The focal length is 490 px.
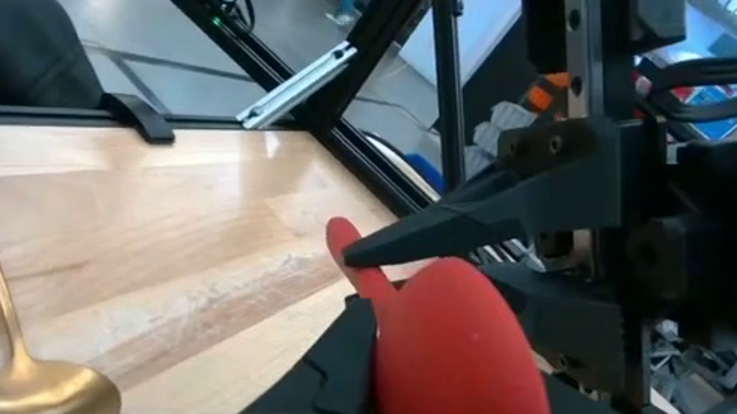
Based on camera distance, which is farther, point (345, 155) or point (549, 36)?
point (345, 155)

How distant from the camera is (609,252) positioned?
157 mm

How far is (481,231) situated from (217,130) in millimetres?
350

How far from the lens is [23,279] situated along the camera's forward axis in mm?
215

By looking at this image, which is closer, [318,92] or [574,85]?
[574,85]

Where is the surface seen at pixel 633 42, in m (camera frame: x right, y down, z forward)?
(0.077, -0.047, 0.147)

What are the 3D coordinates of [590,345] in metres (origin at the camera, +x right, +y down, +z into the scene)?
(0.066, 0.041, 0.146)

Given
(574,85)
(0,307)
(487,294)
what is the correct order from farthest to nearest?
(0,307) > (574,85) > (487,294)

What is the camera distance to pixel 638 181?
0.484 ft

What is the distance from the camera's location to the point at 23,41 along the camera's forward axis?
1.885 ft

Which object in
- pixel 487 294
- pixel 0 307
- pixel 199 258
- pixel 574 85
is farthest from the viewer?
pixel 199 258

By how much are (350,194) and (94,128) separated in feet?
0.826

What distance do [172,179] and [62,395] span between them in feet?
0.638

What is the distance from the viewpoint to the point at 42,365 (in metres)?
0.186

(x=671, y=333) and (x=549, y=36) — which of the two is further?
(x=549, y=36)

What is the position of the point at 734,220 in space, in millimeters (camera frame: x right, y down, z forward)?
(101, 4, 138)

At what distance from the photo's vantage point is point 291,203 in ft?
1.381

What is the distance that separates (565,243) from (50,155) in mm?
289

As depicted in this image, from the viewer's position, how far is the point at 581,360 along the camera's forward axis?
0.148 m

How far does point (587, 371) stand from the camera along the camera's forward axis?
14.8 centimetres

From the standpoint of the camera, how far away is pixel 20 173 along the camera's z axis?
0.857 feet

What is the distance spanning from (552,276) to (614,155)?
0.048 meters

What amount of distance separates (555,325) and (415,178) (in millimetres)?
491
